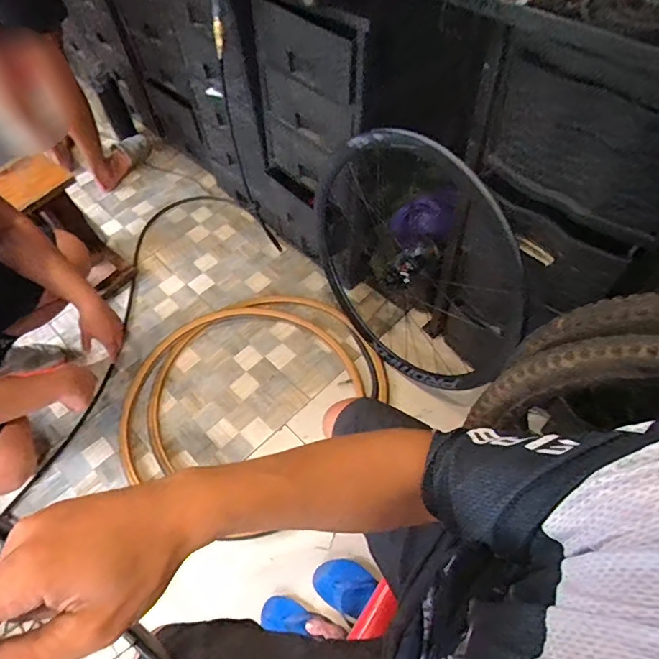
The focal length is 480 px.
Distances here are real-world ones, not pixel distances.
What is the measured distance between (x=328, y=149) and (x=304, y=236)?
1.098 feet

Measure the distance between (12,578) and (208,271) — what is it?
1414 mm

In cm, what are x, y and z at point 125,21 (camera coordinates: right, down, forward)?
(-67.2, -101.4, 159.9)

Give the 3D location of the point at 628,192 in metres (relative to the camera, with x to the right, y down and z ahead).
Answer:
(0.435, -0.199, 0.710)

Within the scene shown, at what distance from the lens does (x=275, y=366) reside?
1.366 meters

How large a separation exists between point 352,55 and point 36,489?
1.255 m

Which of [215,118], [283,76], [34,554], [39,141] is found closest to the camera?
[34,554]

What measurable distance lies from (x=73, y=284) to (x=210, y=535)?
0.975 m

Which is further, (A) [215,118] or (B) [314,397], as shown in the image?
(A) [215,118]

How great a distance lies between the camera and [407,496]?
387 millimetres

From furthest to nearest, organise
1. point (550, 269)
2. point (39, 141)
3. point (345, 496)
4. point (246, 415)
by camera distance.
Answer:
point (39, 141) → point (246, 415) → point (550, 269) → point (345, 496)

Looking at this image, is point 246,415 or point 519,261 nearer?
point 519,261

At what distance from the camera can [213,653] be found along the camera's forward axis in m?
0.561

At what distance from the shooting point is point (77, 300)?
1.102 metres

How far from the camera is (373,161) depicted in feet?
3.410

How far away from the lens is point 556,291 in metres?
0.894

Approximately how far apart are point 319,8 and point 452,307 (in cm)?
69.1

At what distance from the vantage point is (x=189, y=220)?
67.21 inches

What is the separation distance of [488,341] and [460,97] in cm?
56.5

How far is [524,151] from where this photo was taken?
799mm

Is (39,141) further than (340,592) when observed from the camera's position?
Yes

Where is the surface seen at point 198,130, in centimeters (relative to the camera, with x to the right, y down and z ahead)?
(-44.1, -67.0, 163.1)

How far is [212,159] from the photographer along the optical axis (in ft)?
5.556
